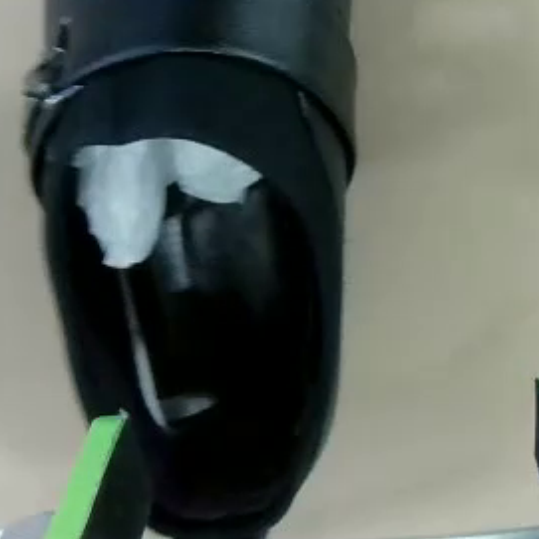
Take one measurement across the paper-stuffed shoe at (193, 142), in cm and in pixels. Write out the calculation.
Real size ≈ 7.3 cm
Opposite edges: (24, 141), (352, 143)
Size in the image = √((352 - 24)² + (143 - 141)²) = 328 px
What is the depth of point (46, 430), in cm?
25.6
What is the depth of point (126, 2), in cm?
14.0
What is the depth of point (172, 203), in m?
0.150
